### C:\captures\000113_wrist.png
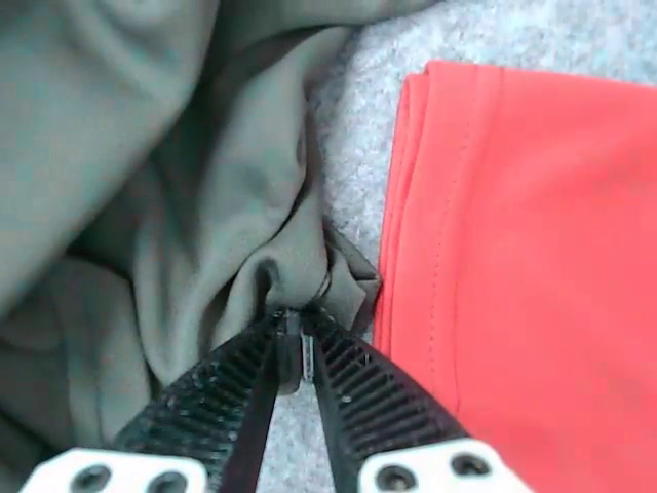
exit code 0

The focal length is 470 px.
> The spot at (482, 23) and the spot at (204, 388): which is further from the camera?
the spot at (482, 23)
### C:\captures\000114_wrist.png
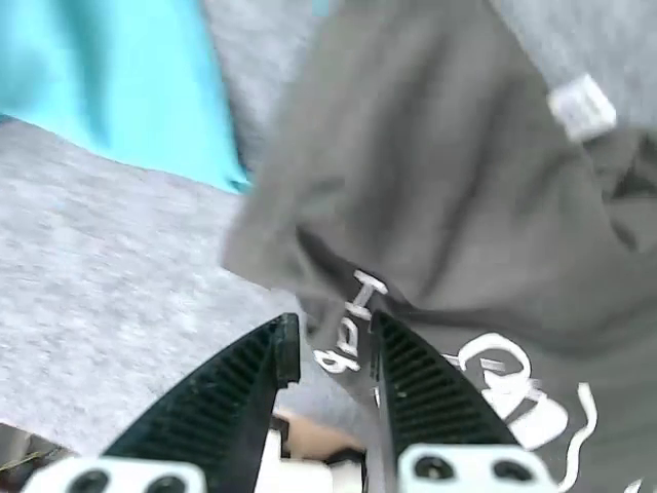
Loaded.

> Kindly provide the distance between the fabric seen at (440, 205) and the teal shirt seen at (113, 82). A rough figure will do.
4 inches
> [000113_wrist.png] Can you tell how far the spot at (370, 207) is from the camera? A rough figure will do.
5 inches
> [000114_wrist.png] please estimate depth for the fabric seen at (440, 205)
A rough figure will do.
6 inches
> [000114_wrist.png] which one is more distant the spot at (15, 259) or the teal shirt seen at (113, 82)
the spot at (15, 259)
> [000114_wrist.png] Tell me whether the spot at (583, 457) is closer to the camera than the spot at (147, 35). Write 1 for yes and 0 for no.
0
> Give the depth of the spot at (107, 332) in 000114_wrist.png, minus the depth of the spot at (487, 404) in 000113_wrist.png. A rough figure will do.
4 inches
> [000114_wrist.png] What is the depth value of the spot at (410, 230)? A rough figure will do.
6 inches
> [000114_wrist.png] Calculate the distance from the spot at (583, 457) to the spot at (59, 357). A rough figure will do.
10 inches
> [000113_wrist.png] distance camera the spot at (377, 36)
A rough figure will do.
5 inches
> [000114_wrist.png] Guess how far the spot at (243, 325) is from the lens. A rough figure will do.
8 inches
